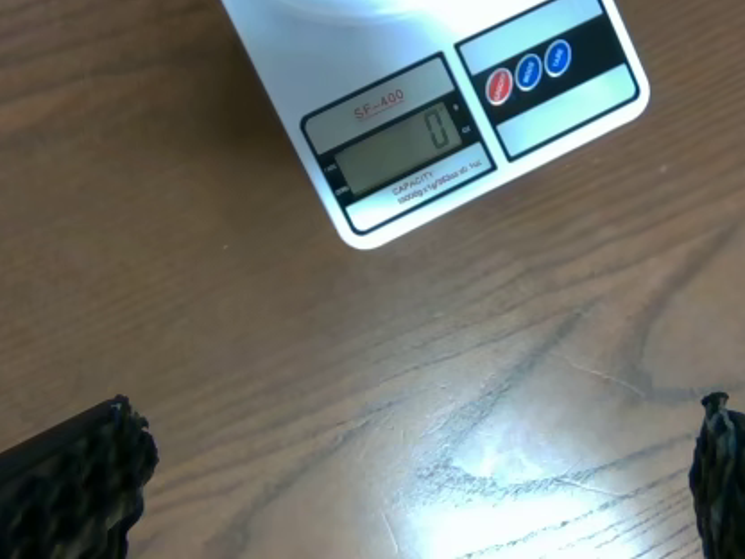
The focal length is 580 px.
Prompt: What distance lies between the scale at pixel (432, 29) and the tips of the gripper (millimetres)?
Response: Estimated at 193 millimetres.

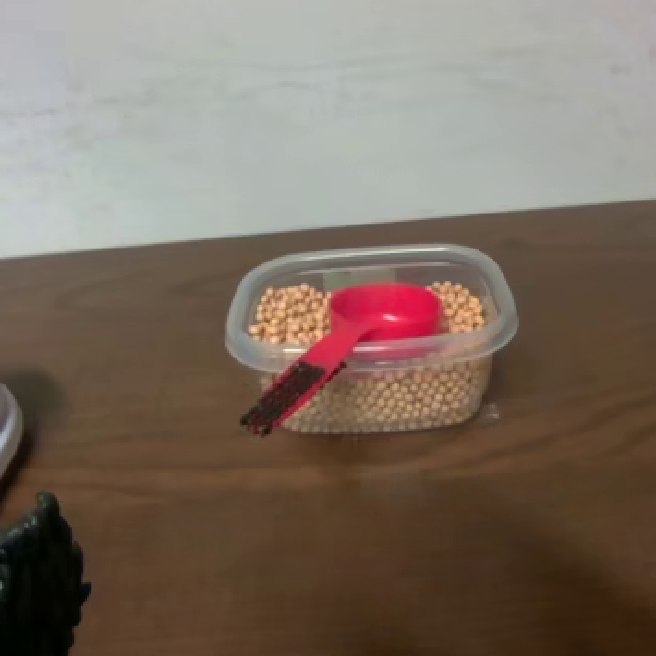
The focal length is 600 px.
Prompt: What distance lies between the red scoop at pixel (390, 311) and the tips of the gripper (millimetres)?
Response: Estimated at 256 millimetres.

